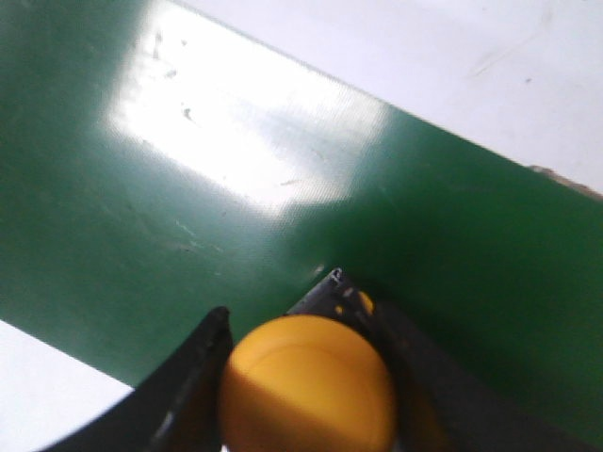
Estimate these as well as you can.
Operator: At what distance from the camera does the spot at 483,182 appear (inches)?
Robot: about 7.1 in
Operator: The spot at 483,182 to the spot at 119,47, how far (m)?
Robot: about 0.155 m
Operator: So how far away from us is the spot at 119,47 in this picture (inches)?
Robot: about 7.5 in
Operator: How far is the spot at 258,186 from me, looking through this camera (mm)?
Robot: about 187 mm
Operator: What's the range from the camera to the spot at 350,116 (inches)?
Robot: about 7.2 in
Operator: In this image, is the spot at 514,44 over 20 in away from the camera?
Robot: no
